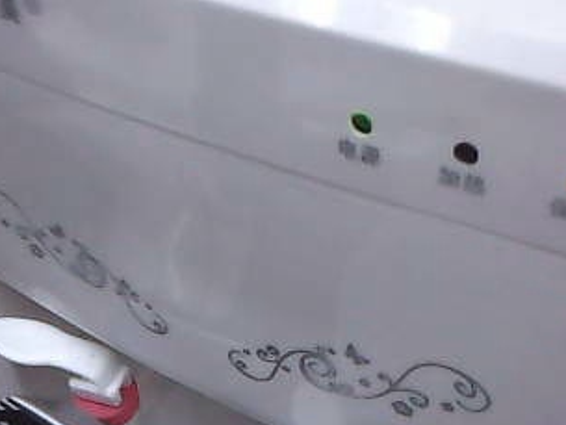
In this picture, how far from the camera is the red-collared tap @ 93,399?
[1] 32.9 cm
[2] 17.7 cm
1
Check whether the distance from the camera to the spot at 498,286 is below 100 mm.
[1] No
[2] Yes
1
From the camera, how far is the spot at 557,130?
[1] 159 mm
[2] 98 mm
1
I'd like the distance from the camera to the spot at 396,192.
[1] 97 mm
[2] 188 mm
2
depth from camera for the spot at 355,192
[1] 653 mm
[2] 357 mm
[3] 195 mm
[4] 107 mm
3
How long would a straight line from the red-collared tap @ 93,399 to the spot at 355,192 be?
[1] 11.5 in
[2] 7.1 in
2
